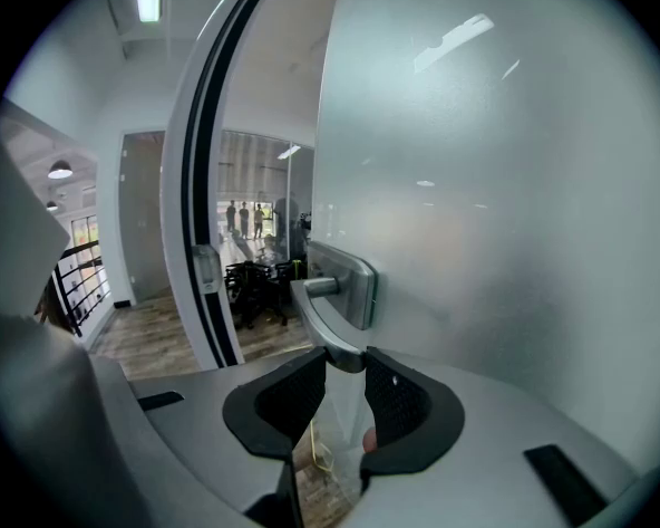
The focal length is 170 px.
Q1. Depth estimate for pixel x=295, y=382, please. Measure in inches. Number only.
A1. 3.0

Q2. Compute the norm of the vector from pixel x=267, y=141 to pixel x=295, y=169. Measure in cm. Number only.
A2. 59.5

